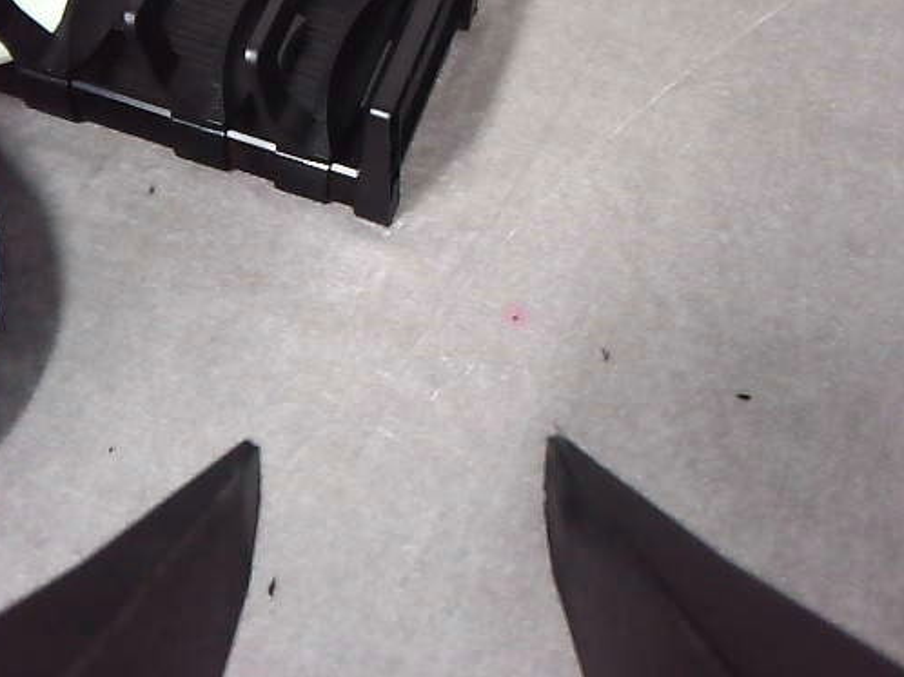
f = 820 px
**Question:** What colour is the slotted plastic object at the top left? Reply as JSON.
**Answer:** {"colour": "black"}

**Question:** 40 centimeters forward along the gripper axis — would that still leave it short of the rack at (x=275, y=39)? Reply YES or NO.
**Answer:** NO

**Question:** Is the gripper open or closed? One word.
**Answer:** Open

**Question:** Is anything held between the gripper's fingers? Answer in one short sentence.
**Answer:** No, the space between the fingers is empty.

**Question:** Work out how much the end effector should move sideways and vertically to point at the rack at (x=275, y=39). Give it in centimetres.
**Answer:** left 4.3 centimeters / up 4.4 centimeters

